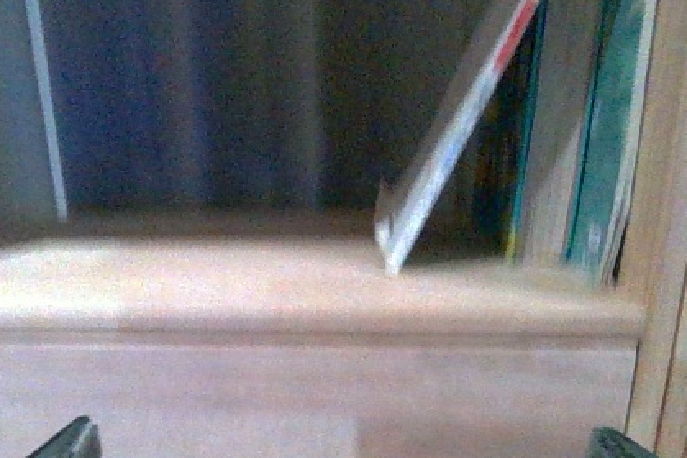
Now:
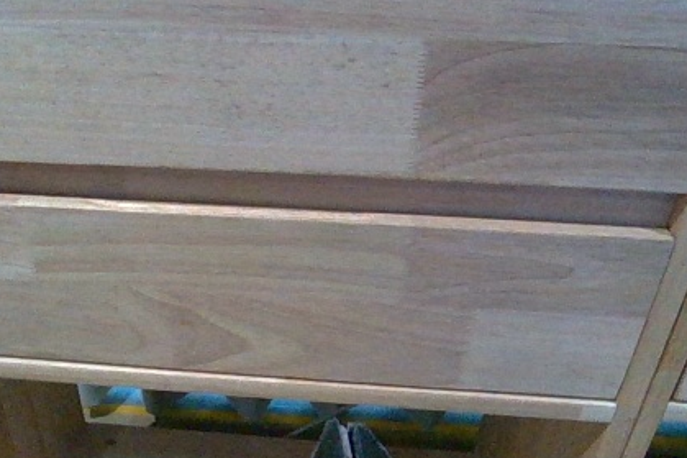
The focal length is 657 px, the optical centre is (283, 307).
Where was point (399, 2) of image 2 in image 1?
[330, 392]
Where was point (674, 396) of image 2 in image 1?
out of view
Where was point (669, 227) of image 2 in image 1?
out of view
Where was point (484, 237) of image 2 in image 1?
out of view
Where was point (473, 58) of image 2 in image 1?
[397, 431]
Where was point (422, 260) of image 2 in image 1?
out of view
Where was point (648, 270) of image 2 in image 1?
out of view
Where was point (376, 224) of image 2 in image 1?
out of view
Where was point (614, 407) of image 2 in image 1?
out of view
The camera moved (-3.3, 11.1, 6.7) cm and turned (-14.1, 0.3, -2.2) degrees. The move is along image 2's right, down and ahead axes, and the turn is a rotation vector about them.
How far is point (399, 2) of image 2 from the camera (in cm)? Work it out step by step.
In image 1: (330, 392)
Lens distortion: small
With the camera's turn undone = (330, 392) rotated by (14.1, -0.3, 2.2) degrees = (326, 231)
Shift in y = 231 - 2 = 229 px
Pixels from centre = 231 - 307 = -76 px
Depth = (focal length * move down - pixels from centre * move ahead) / shift = (657 * 11.1 - (-76) * 6.7) / 229 = (7292.7 - (-509.2)) / 229 = 7801.9 / 229 = 34.1 cm
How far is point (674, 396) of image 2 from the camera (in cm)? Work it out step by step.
In image 1: out of view, so can't triangulate
Depth ~ 46.4 cm
